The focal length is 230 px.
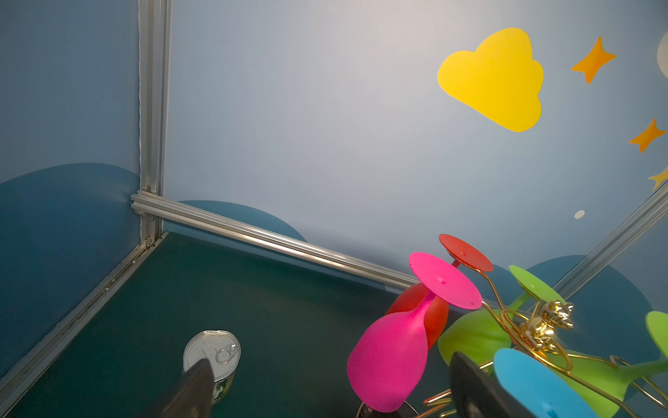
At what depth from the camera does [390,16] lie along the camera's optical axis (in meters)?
0.395

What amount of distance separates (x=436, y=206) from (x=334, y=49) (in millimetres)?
396

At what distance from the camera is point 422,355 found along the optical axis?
9.47 inches

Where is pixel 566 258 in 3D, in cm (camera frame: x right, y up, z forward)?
(71.4, -7.1, 70.3)

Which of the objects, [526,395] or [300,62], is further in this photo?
[300,62]

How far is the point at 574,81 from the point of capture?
463 millimetres

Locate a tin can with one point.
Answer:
[211, 353]

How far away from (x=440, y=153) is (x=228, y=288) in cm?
52.8

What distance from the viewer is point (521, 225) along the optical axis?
633mm

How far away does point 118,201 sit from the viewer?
44.0cm

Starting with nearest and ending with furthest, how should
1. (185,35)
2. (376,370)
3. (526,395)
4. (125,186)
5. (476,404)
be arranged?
(476,404) < (526,395) < (376,370) < (185,35) < (125,186)

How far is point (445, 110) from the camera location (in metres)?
0.475

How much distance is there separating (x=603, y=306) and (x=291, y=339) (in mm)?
875

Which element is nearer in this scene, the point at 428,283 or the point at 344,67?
the point at 428,283

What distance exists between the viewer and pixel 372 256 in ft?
2.149

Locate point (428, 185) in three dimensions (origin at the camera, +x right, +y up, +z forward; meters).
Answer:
(0.236, 0.103, 0.557)

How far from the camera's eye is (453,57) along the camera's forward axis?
0.430 metres

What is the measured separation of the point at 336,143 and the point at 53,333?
52.1 cm
